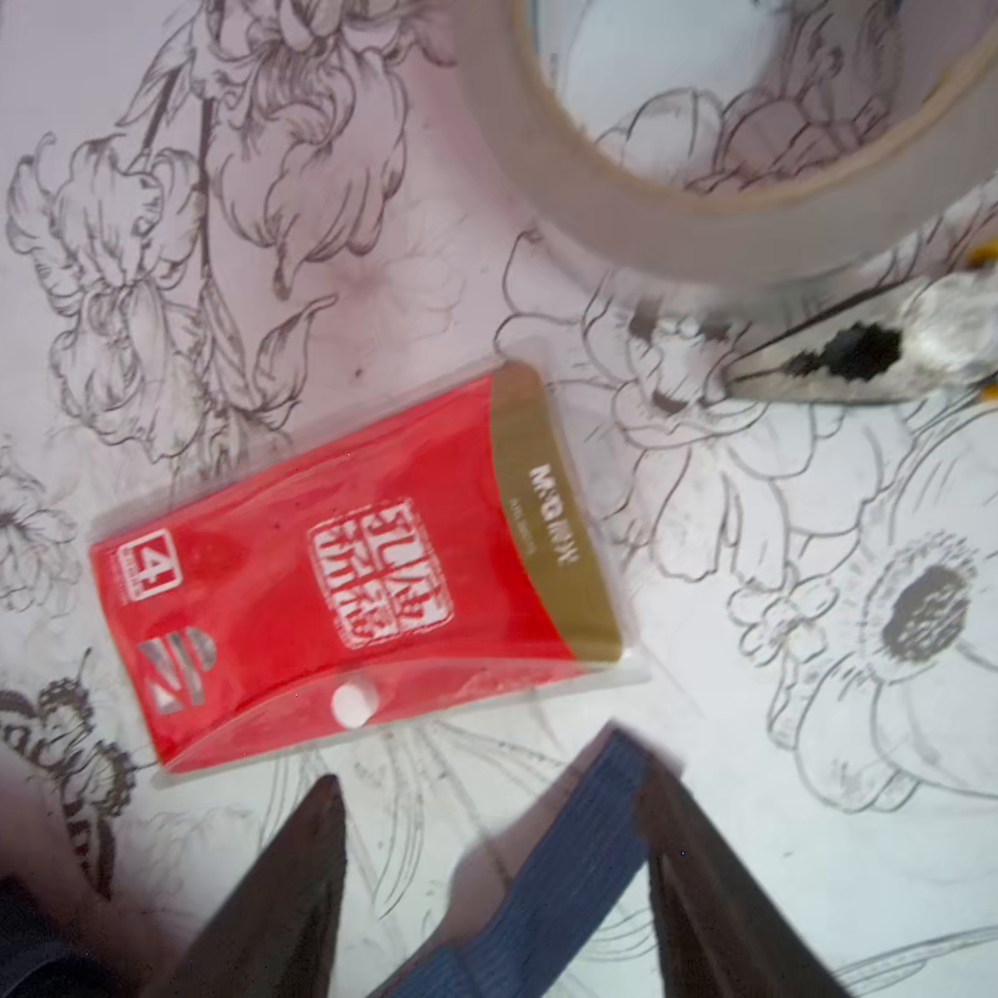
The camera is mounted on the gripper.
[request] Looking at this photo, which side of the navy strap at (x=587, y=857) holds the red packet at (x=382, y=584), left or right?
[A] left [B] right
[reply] A
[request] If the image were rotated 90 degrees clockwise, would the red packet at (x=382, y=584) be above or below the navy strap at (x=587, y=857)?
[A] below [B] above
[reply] B
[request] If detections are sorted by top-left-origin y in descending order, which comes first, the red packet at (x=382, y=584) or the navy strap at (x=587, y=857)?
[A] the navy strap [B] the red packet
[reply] A
